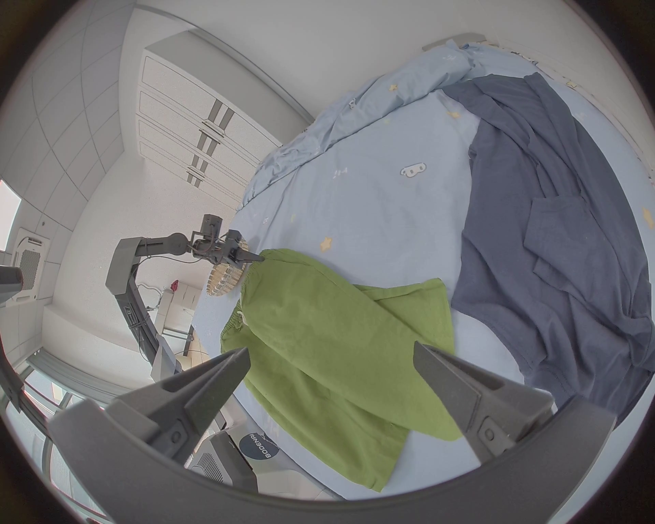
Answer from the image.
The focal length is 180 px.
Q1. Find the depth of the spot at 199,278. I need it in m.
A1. 2.881m.

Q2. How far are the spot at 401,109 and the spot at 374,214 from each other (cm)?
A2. 42.5cm.

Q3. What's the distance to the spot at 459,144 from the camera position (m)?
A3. 0.242m.

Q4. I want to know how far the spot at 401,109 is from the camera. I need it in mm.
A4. 420mm.

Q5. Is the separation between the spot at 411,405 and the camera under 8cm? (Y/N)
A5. N.

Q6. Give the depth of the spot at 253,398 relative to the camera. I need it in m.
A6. 0.327m.

